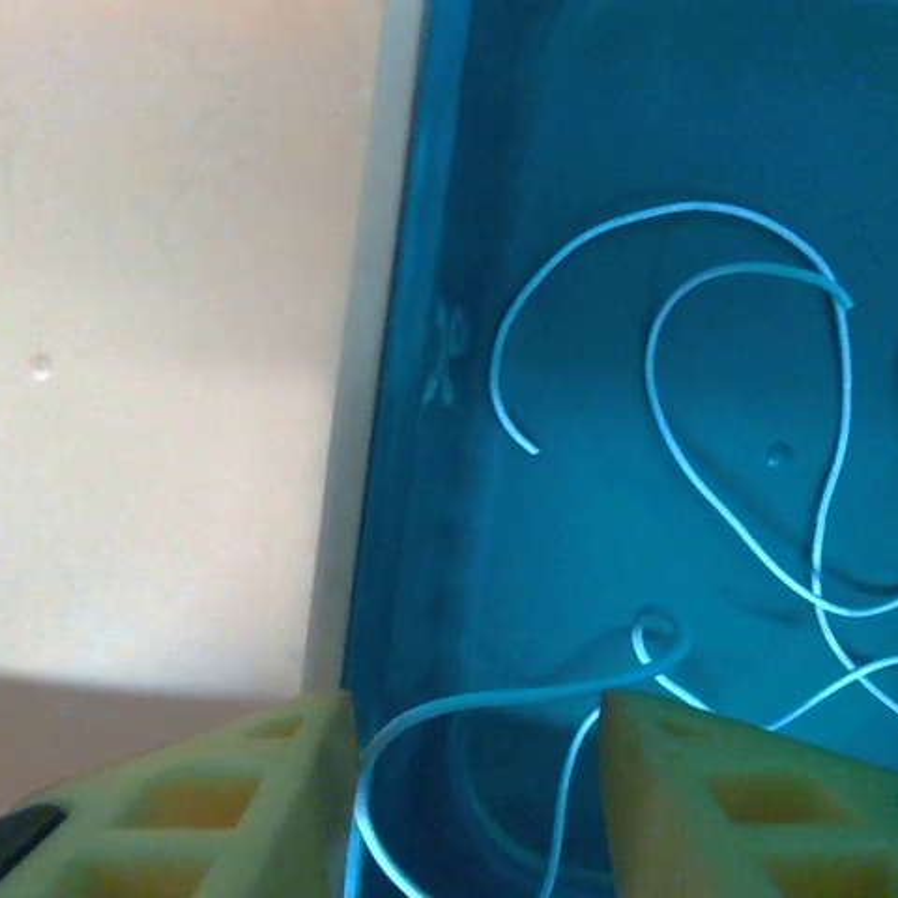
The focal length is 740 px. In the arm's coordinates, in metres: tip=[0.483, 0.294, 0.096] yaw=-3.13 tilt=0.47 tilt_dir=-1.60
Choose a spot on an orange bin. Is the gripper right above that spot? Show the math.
Orange bin: at (111, 281)
Spot straight below the gripper: (469, 617)
Gap right in the image ≈ -0.079 m
Gap up in the image ≈ 0.076 m
Image right, in the arm's axes = (cos(yaw), sin(yaw)) = (cos(-3.13), sin(-3.13)) = (-1.000, -0.012)
Image up, in the arm's axes = (-sin(yaw), cos(yaw)) = (0.012, -1.000)
Move = gap right × image right + gap up × image up = -0.079 × (-1.000, -0.012) + 0.076 × (0.012, -1.000) = (0.080, -0.075) m
Target = tip + move = (0.483, 0.294) + (0.080, -0.075) = (0.563, 0.219) m
Distance to move = √(0.080² + (-0.075)²) = 0.110 m
Lined up (within 0.02 m)? 0.110 ≥ 0.02, so no
